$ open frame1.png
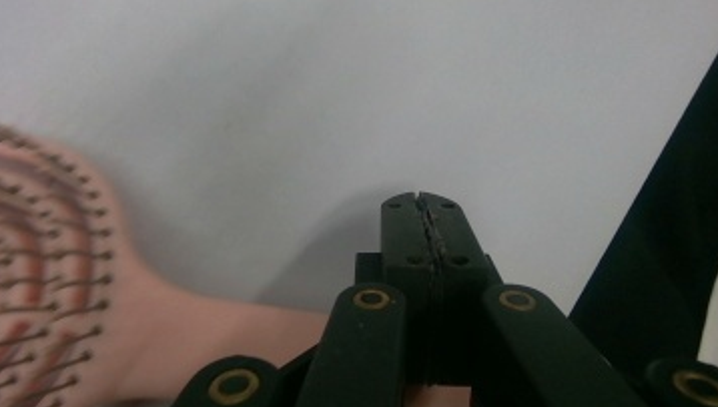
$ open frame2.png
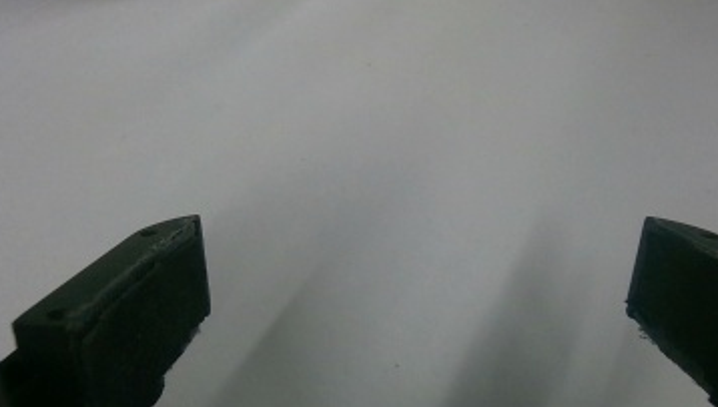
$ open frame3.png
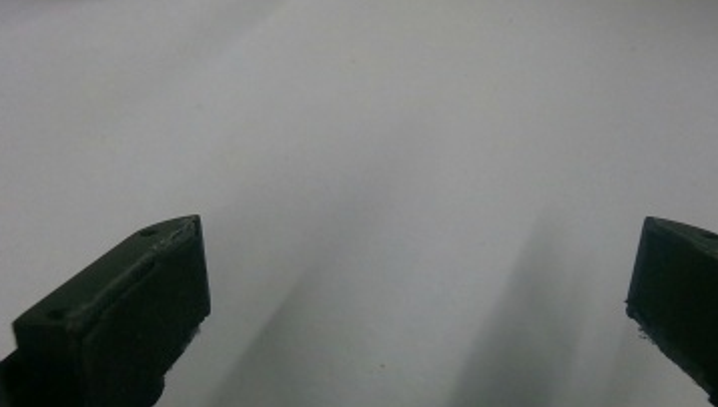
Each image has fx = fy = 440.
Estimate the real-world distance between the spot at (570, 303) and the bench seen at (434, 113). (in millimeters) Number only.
79
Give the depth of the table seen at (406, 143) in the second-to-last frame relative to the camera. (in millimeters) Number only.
153
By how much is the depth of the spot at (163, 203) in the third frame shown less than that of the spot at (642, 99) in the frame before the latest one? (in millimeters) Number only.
27
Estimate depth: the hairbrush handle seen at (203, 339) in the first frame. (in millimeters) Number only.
110
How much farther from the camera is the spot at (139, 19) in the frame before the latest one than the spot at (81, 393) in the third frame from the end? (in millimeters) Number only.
79
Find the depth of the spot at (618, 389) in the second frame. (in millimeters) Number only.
113
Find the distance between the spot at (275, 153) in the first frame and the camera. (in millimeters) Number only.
121
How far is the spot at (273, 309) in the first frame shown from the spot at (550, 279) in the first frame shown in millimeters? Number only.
78
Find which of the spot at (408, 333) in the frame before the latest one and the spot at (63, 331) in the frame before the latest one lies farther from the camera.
spot at (408, 333) in the frame before the latest one
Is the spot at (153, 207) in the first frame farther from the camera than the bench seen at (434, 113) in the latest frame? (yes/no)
no
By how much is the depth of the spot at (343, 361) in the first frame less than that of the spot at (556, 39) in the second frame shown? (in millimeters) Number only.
124
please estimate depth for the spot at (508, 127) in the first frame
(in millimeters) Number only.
130
